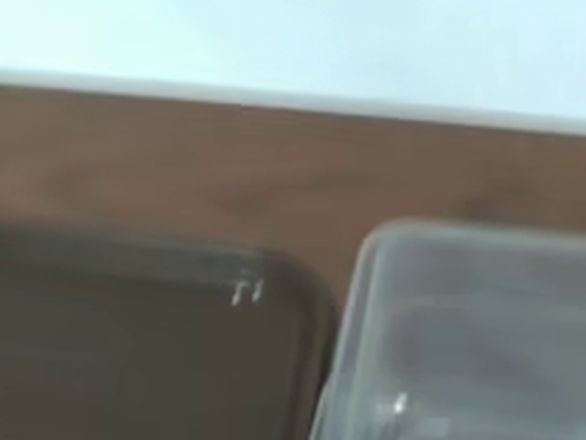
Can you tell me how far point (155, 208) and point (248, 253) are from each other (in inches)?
3.00

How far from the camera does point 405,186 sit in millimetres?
532

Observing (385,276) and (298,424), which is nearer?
(385,276)

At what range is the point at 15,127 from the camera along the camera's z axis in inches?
22.91

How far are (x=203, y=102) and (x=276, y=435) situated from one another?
277 millimetres

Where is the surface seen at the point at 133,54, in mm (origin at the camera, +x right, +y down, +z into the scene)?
(-104, -107, 594)

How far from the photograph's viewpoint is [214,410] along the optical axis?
1.318 ft

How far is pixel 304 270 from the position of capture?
0.469 metres

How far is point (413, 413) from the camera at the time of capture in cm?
39.8

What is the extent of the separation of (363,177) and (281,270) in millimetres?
99

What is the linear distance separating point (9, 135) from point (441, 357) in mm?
329

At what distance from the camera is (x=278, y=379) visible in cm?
41.5

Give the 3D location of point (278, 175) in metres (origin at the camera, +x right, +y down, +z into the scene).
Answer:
(-0.009, -0.026, 0.540)

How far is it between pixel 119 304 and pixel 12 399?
7.3cm

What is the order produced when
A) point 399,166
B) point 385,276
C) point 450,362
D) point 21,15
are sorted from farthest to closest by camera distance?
point 21,15 > point 399,166 > point 450,362 > point 385,276

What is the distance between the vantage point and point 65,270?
473 mm

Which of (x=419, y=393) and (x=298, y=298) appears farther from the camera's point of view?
(x=298, y=298)

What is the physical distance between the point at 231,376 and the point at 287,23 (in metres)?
0.242

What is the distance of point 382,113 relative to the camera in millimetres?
588

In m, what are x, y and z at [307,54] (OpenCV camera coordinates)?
(0.008, -0.103, 0.573)

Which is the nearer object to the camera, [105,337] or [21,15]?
[105,337]

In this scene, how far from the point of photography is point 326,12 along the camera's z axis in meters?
0.553

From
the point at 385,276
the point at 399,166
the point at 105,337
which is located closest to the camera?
the point at 385,276
